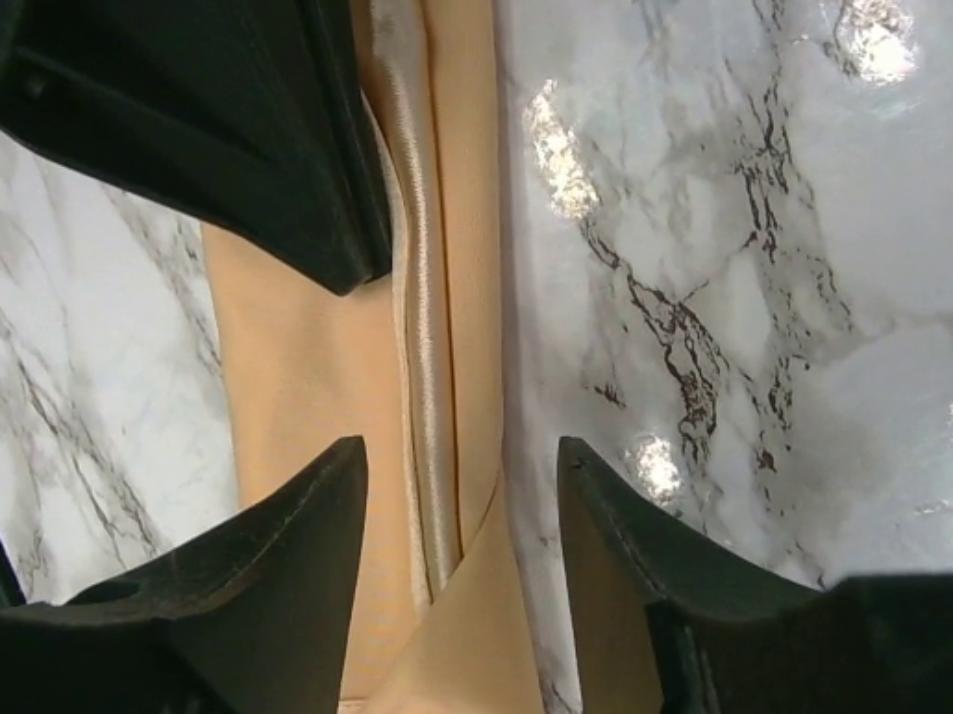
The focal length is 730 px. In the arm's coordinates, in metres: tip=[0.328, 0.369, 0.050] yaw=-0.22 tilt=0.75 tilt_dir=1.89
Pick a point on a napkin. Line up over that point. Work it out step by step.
Napkin: at (450, 652)
Going straight down, the gripper lands at: (511, 417)
Gap right in the image ≈ -0.007 m
Gap up in the image ≈ -0.055 m
Image right, in the arm's axes = (cos(yaw), sin(yaw)) = (cos(-0.22), sin(-0.22)) = (0.976, -0.218)
Image up, in the arm's axes = (-sin(yaw), cos(yaw)) = (0.218, 0.976)
Move = gap right × image right + gap up × image up = -0.007 × (0.976, -0.218) + (-0.055) × (0.218, 0.976) = (-0.019, -0.052) m
Target = tip + move = (0.328, 0.369) + (-0.019, -0.052) = (0.309, 0.317) m
Distance to move = √((-0.019)² + (-0.052)²) = 0.055 m
Lined up before the move (within 0.02 m)? 0.055 ≥ 0.02, so no
